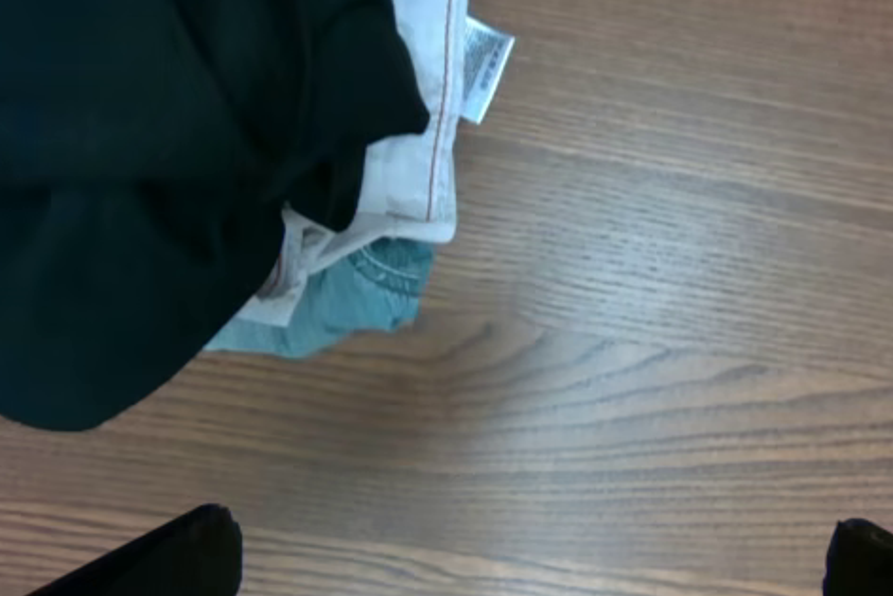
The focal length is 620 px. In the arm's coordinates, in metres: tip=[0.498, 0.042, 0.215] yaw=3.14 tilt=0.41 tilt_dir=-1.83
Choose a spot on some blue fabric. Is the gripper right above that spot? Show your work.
Blue fabric: at (360, 294)
Going straight down, the gripper lands at: (487, 361)
Offset right in the picture ≈ -0.054 m
Offset up in the picture ≈ 0.035 m
Picture right, in the arm's axes = (cos(yaw), sin(yaw)) = (cos(3.14), sin(3.14)) = (-1.000, 0.002)
Picture up, in the arm's axes = (-sin(yaw), cos(yaw)) = (-0.002, -1.000)
Move = offset right * picture right + offset up * picture up = -0.054 * (-1.000, 0.002) + 0.035 * (-0.002, -1.000) = (0.054, -0.035) m
New position = tip + move = (0.498, 0.042) + (0.054, -0.035) = (0.552, 0.007) m
Distance to move = sqrt(0.054^2 + (-0.035)^2) = 0.064 m
Lined up (within 0.02 m)? 0.064 >= 0.02, so no
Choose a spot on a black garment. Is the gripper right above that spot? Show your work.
Black garment: at (154, 106)
Going straight down, the gripper lands at: (487, 361)
Offset right in the picture ≈ -0.090 m
Offset up in the picture ≈ 0.084 m
Picture right, in the arm's axes = (cos(yaw), sin(yaw)) = (cos(3.14), sin(3.14)) = (-1.000, 0.002)
Picture up, in the arm's axes = (-sin(yaw), cos(yaw)) = (-0.002, -1.000)
Move = offset right * picture right + offset up * picture up = -0.090 * (-1.000, 0.002) + 0.084 * (-0.002, -1.000) = (0.090, -0.084) m
New position = tip + move = (0.498, 0.042) + (0.090, -0.084) = (0.588, -0.042) m
Distance to move = sqrt(0.090^2 + (-0.084)^2) = 0.123 m
Lined up (within 0.02 m)? 0.123 >= 0.02, so no
